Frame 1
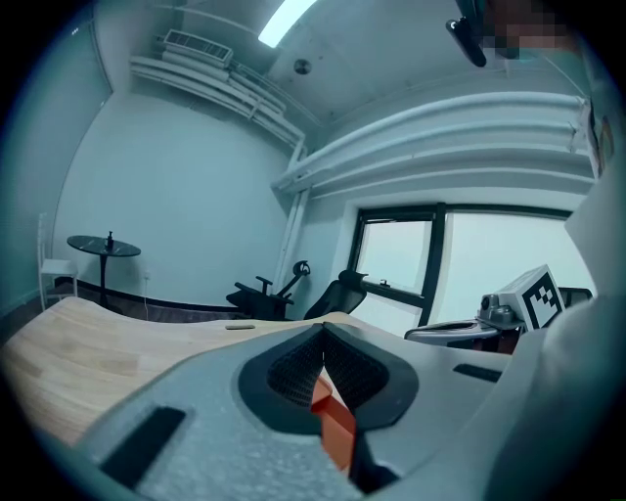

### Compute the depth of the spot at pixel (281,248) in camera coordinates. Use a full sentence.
Seen from the camera, the spot at pixel (281,248) lies at a depth of 1.97 meters.

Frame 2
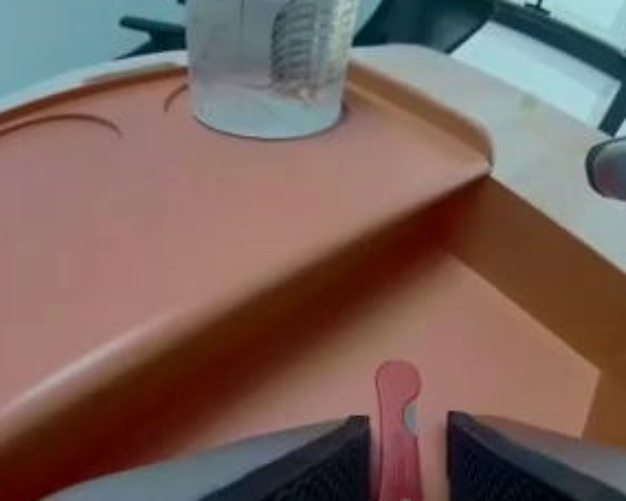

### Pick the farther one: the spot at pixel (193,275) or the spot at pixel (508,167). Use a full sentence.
Of the spot at pixel (193,275) and the spot at pixel (508,167), the camera is farther from the spot at pixel (508,167).

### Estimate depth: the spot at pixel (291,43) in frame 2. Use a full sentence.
The spot at pixel (291,43) in frame 2 appears at a camera distance of 0.10 meters.

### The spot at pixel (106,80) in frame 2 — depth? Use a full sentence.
The estimated depth of the spot at pixel (106,80) in frame 2 from the camera is 0.14 meters.

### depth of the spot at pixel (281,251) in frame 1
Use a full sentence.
The spot at pixel (281,251) in frame 1 sits 1.94 meters from the camera.

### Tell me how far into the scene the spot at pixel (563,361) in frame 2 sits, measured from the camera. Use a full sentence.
The distance from the camera to the spot at pixel (563,361) in frame 2 is 0.13 meters.

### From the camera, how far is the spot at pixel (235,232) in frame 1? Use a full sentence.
The camera is separated from the spot at pixel (235,232) in frame 1 by 1.80 meters.

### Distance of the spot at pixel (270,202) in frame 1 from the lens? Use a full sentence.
Measured from the camera, the spot at pixel (270,202) in frame 1 is 2.09 meters away.

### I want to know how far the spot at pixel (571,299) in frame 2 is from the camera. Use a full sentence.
The camera is separated from the spot at pixel (571,299) in frame 2 by 0.13 meters.

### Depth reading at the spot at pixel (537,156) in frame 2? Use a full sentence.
The z-distance from the camera to the spot at pixel (537,156) in frame 2 is 0.32 meters.

